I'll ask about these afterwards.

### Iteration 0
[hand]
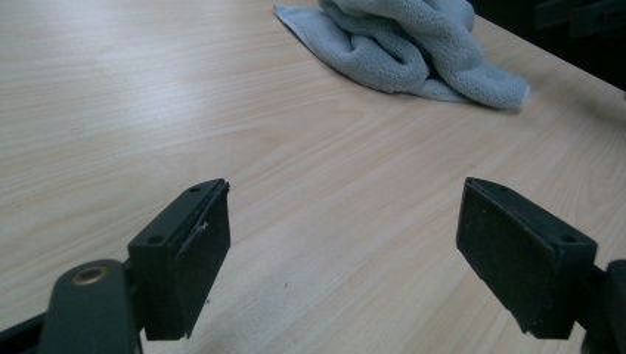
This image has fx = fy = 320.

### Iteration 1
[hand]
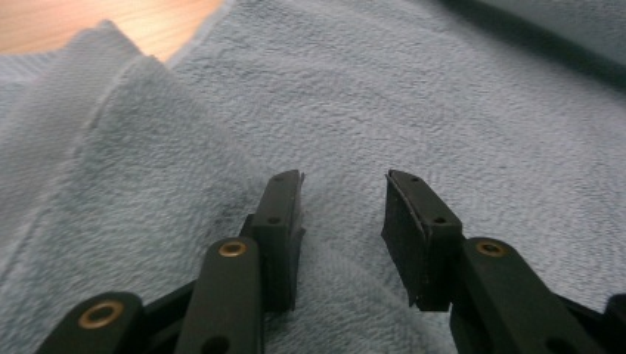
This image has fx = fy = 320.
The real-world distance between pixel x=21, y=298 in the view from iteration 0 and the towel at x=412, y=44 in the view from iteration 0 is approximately 12 inches.
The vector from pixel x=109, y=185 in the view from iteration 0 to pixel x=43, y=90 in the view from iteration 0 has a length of 4 inches.

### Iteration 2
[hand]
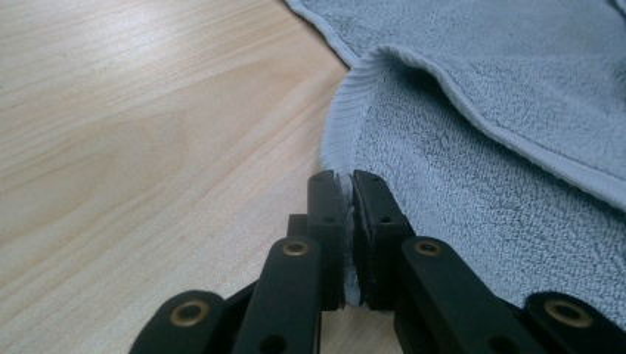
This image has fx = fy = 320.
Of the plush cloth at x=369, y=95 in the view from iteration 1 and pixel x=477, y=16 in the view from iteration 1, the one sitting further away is pixel x=477, y=16 in the view from iteration 1.
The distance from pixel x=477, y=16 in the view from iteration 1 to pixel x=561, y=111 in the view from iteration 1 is 3 inches.

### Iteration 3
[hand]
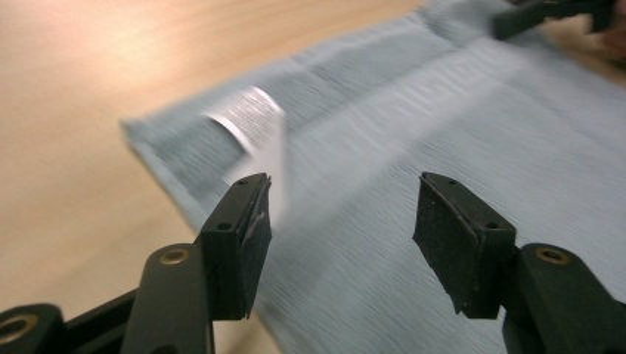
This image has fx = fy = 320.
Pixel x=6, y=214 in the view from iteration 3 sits 5 inches from the camera.

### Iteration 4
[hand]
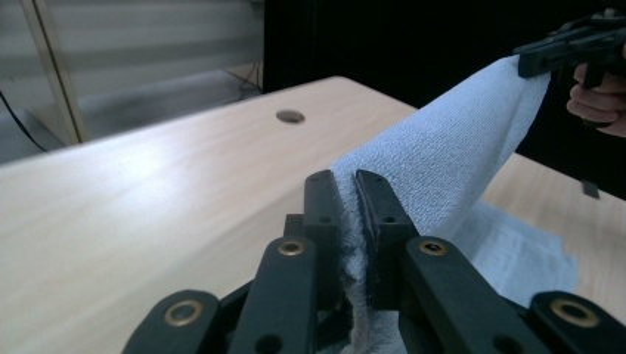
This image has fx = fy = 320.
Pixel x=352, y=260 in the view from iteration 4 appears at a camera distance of 4 inches.
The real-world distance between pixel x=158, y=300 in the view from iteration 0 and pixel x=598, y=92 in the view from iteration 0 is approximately 23 inches.
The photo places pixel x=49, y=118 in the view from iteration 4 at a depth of 48 inches.
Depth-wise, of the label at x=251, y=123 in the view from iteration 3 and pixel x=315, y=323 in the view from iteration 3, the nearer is pixel x=315, y=323 in the view from iteration 3.
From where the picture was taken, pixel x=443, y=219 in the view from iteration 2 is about 5 inches away.
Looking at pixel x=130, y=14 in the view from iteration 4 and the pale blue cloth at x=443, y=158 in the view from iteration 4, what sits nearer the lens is the pale blue cloth at x=443, y=158 in the view from iteration 4.
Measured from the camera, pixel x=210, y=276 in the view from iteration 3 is 3 inches away.
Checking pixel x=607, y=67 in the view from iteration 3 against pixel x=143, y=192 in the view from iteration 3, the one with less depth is pixel x=143, y=192 in the view from iteration 3.
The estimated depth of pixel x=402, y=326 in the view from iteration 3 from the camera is 6 inches.
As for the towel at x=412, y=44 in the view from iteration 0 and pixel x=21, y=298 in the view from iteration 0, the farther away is the towel at x=412, y=44 in the view from iteration 0.
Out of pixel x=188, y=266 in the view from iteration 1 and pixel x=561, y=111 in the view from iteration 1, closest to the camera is pixel x=188, y=266 in the view from iteration 1.
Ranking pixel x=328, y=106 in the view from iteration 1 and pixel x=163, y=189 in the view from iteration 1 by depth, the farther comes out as pixel x=328, y=106 in the view from iteration 1.
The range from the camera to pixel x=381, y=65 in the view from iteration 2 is 6 inches.
